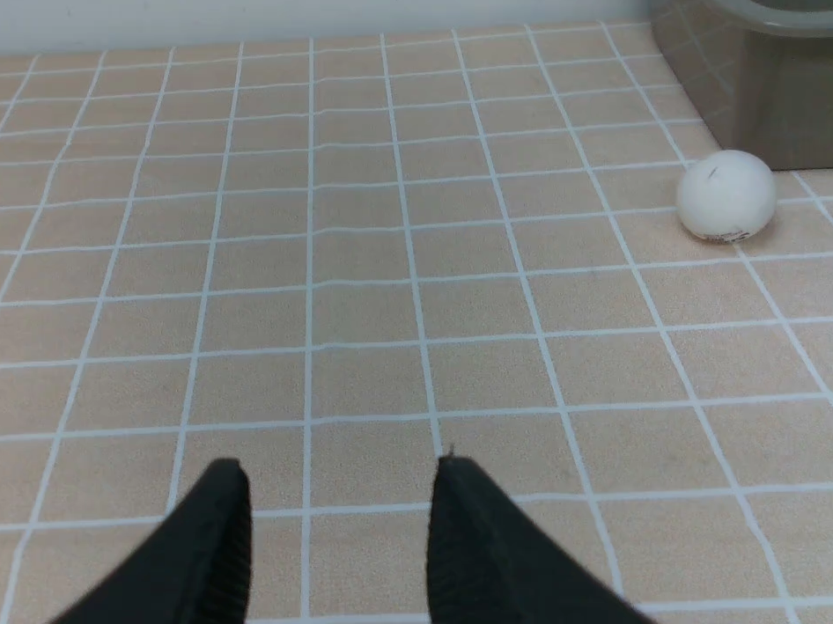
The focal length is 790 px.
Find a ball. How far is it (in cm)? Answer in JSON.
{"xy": [726, 195], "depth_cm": 34.0}
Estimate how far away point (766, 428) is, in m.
0.28
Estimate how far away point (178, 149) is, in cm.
44.6
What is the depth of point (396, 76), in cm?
49.2
